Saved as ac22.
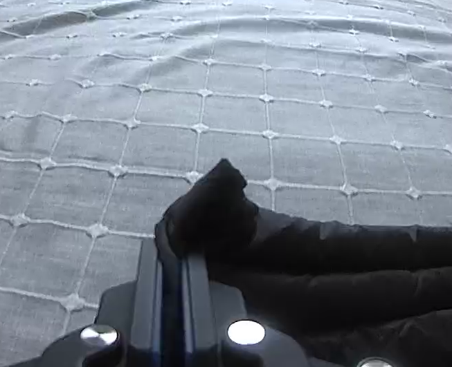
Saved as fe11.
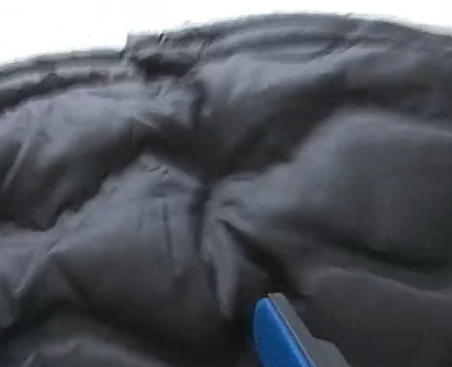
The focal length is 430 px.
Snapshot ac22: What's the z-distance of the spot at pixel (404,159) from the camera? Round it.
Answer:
Maybe 0.44 meters.
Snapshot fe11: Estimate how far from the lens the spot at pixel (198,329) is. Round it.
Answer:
0.12 meters, roughly.
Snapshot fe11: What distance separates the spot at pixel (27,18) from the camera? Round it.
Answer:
0.30 meters, roughly.
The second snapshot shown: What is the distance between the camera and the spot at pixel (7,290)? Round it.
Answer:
Estimated at 0.11 meters.
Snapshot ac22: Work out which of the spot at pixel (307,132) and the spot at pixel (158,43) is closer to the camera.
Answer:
The spot at pixel (307,132), it seems.
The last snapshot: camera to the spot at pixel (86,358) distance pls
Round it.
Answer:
Its depth is about 0.11 meters.
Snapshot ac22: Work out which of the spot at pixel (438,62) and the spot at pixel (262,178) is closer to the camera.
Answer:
The spot at pixel (262,178) is closer to the camera.
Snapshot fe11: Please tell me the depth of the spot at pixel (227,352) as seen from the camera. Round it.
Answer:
About 0.12 meters.
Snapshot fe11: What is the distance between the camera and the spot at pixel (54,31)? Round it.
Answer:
Approximately 0.29 meters.
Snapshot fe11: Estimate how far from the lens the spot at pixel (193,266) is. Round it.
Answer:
Close to 0.12 meters.
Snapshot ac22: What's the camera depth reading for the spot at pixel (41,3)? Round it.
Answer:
The spot at pixel (41,3) sits about 0.65 meters away.
